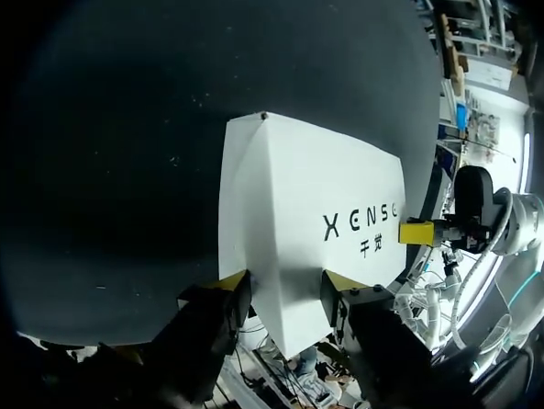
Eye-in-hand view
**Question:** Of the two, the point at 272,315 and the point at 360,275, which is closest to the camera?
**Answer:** point at 272,315

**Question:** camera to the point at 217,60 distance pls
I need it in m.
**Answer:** 0.097

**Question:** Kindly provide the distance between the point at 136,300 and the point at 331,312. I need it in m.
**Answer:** 0.146

